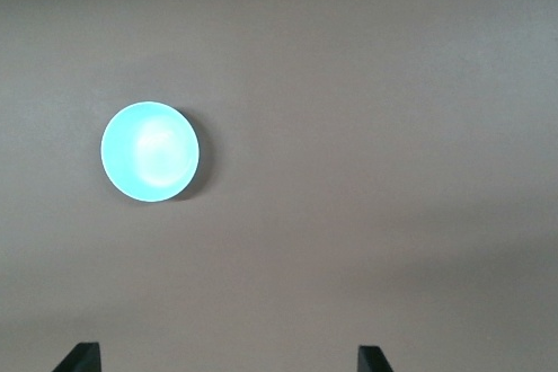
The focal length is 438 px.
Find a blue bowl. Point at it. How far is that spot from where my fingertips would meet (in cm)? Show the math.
Where the fingertips would meet: at (233, 355), depth ≈ 16.4 cm
Blue bowl: at (151, 151), depth ≈ 56.5 cm
Forward = object depth - fingertip depth = 56.5 - 16.4 = 40.1 cm
Right of the fingertips ≈ -13.2 cm
Down from the fingertips ≈ -11.8 cm
Straight-line distance = √(forward² + right² + down²) = √(40.1² + (-13.2)² + (-11.8)²) = 43.8 cm
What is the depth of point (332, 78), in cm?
54.8
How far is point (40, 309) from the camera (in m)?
0.60
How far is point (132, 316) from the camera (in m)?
0.60
